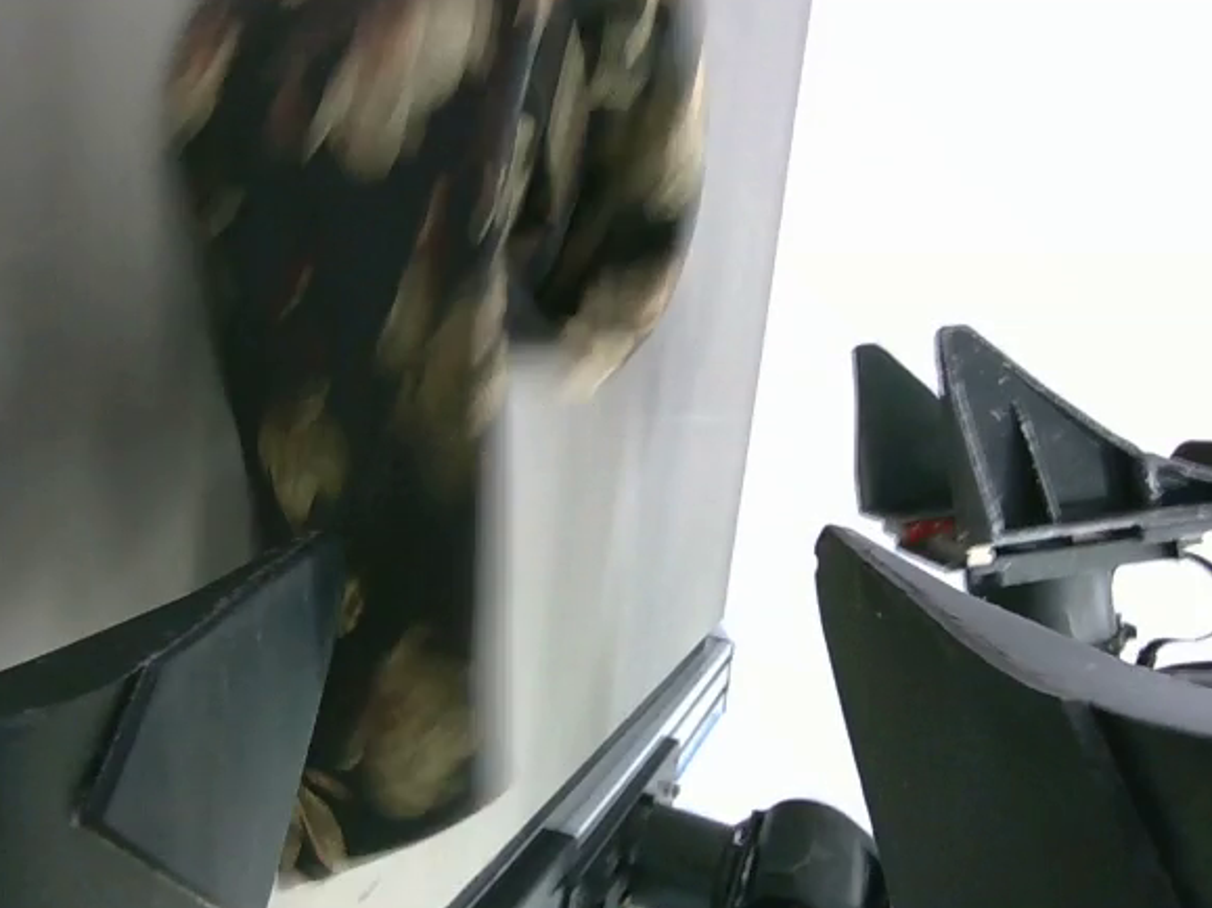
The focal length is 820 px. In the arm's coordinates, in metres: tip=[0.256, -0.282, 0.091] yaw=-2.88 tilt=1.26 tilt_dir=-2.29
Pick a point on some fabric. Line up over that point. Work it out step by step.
Fabric: pixel (440, 160)
Going straight down, the gripper lands at: (245, 489)
Offset right in the picture ≈ -0.013 m (measured in the arm's xy plane; from this camera angle, the point appears right of the landing spot)
Offset up in the picture ≈ 0.067 m
Picture right, in the arm's axes = (cos(yaw), sin(yaw)) = (cos(-2.88), sin(-2.88)) = (-0.966, -0.259)
Picture up, in the arm's axes = (-sin(yaw), cos(yaw)) = (0.259, -0.966)
Move = offset right · picture right + offset up · picture up = -0.013 · (-0.966, -0.259) + 0.067 · (0.259, -0.966) = (0.030, -0.061) m
New position = tip + move = (0.256, -0.282) + (0.030, -0.061) = (0.286, -0.343) m
Length of the move = √(0.030² + (-0.061)²) = 0.068 m
Lined up already (within 0.02 m)? 0.068 ≥ 0.02, so no
